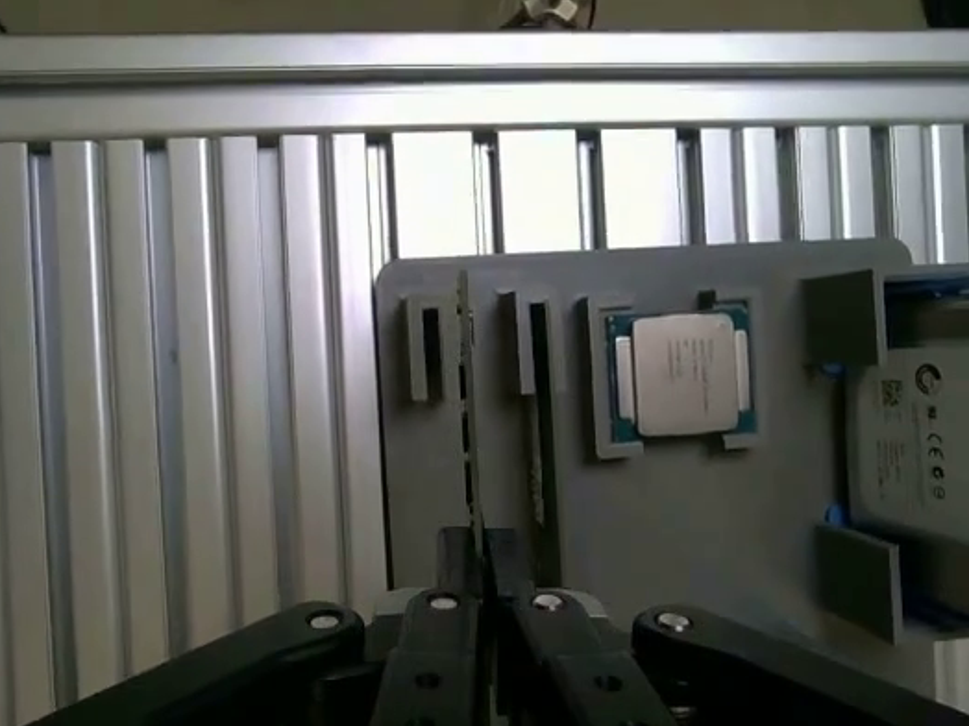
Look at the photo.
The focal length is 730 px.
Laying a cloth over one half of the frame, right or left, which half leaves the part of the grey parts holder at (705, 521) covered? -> right
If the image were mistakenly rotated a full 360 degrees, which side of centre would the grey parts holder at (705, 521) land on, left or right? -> right
